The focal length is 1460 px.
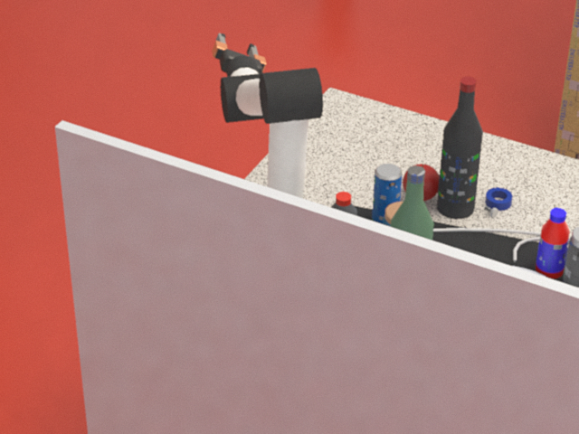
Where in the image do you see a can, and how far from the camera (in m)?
(385, 189), 2.799 m

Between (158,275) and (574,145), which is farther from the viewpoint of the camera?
(574,145)

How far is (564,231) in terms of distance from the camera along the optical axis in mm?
2703

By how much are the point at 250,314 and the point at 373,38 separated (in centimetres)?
257.4

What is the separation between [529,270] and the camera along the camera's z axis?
2.75 meters

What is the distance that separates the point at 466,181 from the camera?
112.09 inches

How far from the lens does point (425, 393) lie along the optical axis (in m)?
2.24

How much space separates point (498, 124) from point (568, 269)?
5.665 feet

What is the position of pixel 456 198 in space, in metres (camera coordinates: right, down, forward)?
(0.327, -0.036, 2.872)

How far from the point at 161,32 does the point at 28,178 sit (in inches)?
34.31

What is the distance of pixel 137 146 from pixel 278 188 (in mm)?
369

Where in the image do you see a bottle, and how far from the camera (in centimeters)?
(553, 245), 271.2 centimeters

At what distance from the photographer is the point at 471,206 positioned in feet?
9.51

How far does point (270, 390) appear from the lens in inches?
94.84

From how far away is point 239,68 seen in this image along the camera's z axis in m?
2.77

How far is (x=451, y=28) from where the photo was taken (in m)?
4.83

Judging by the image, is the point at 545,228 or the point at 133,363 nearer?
the point at 133,363

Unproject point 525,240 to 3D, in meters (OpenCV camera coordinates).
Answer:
(0.457, 0.047, 2.842)

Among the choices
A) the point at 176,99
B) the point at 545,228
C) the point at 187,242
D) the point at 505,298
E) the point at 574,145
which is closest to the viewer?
the point at 505,298
